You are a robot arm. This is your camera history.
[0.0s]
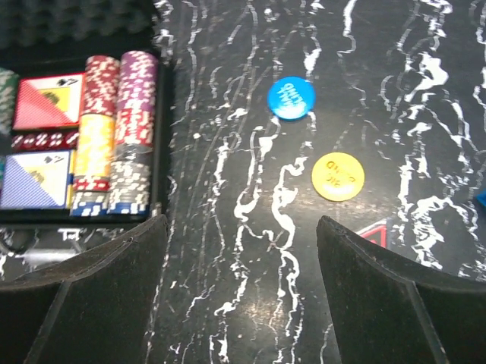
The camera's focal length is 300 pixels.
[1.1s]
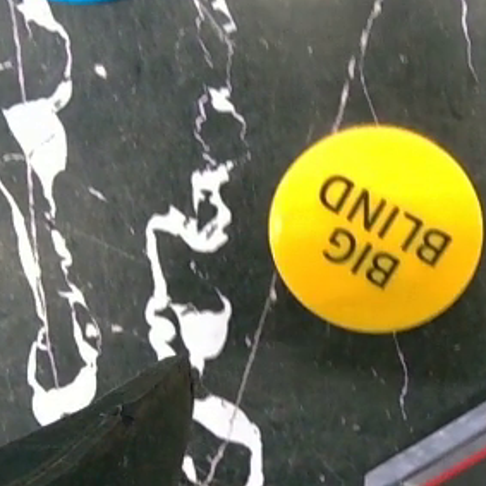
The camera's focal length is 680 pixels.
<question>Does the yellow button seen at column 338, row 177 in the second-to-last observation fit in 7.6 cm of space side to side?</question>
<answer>Yes</answer>
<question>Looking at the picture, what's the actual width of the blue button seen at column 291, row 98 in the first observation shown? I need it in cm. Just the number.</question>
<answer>5.2</answer>
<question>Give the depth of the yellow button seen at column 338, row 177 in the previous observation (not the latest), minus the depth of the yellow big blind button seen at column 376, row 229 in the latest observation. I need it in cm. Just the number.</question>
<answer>14.3</answer>
